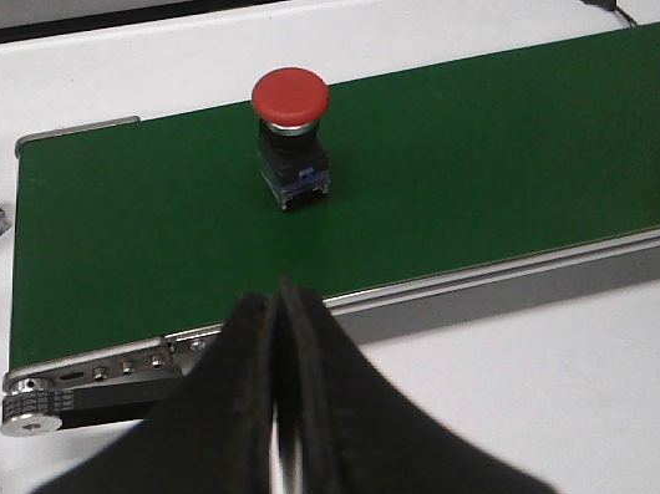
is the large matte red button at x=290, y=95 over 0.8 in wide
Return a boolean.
true
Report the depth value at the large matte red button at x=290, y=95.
It's 0.291 m away.
